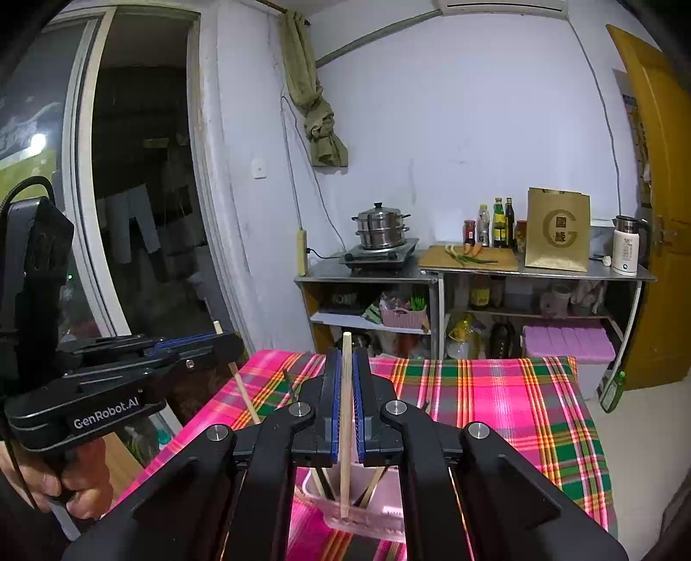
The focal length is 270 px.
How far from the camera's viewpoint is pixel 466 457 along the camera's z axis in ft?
0.196

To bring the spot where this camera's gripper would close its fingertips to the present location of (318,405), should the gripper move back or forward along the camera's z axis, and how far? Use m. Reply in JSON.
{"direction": "back", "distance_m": 0.048}

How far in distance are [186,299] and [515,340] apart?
3171 millimetres

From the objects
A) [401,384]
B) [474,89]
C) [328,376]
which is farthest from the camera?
[474,89]

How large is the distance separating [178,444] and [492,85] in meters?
1.884

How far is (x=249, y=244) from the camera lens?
113.5cm

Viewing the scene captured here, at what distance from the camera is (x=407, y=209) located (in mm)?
1460

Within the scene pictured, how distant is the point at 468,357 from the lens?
1325 millimetres

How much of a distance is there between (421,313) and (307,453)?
1.169 m

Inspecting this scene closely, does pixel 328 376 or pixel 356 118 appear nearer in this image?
pixel 328 376

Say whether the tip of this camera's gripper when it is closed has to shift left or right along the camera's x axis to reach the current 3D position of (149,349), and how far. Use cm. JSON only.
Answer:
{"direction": "left", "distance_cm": 12.2}

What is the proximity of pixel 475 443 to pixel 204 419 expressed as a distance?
573 mm

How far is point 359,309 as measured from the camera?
1421 millimetres

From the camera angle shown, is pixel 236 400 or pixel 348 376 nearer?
pixel 348 376

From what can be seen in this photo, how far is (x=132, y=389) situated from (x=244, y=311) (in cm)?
120.5

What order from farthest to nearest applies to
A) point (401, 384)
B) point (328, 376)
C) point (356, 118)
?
point (356, 118)
point (401, 384)
point (328, 376)

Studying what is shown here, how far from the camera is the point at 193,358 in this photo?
11.9cm

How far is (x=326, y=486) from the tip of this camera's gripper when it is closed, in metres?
0.220

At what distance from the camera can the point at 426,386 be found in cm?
48.2

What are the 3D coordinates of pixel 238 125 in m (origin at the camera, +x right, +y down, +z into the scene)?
(-0.485, -0.754, 0.981)

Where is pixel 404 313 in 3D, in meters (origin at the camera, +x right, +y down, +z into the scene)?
(0.280, 0.113, 1.204)

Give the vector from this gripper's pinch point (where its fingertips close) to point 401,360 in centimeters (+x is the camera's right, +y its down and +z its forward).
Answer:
(12.9, 12.3, 44.8)

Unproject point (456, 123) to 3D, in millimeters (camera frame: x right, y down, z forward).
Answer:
(608, -895, 1132)

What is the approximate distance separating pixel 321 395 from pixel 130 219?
2.815 metres

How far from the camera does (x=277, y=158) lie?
1.217m

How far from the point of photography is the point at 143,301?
222.8 centimetres
